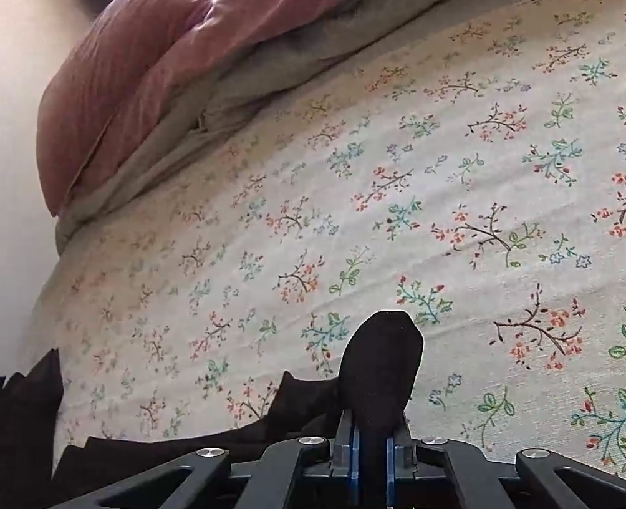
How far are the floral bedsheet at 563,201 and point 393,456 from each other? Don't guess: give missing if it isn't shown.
246 mm.

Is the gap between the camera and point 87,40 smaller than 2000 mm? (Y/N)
Y.

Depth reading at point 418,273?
318 mm.

